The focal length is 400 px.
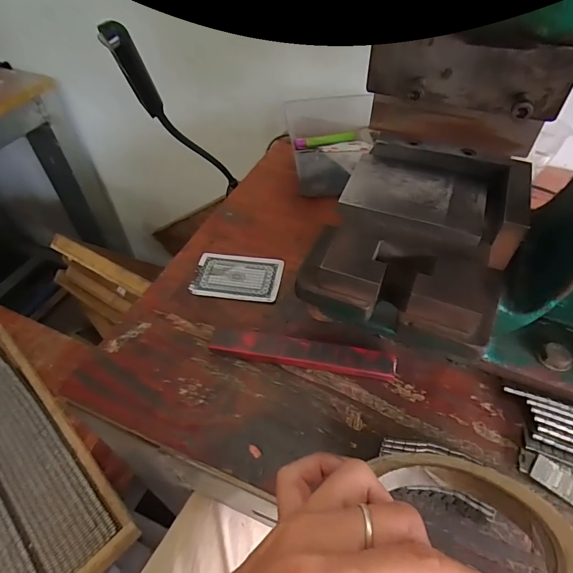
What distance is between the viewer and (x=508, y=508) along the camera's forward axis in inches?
7.40

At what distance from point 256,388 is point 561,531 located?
20.5cm

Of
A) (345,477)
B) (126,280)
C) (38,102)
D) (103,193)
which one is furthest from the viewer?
(103,193)

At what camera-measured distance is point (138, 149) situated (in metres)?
0.981

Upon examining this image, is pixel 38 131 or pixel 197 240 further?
pixel 38 131

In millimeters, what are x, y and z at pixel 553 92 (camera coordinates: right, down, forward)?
(134, -98, 199)

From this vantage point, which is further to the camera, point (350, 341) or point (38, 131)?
point (38, 131)

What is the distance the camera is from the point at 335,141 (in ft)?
1.713

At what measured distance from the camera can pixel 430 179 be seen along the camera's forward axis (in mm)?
300

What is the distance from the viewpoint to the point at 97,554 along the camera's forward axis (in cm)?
41.0

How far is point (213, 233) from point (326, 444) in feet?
0.833

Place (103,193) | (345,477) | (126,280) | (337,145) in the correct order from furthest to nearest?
(103,193)
(126,280)
(337,145)
(345,477)

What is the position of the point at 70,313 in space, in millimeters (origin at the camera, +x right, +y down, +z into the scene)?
(-540, 67, 988)

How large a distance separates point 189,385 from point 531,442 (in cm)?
25.6

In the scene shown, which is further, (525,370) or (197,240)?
(197,240)

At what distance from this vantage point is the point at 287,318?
358mm

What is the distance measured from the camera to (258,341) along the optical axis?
326 millimetres

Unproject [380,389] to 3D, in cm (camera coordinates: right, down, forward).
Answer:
(7.5, 8.2, 31.4)

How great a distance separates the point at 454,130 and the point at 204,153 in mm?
302

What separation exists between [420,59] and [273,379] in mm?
239

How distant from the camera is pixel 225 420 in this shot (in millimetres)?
298

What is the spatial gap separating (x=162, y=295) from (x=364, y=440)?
224mm

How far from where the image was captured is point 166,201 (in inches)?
42.05
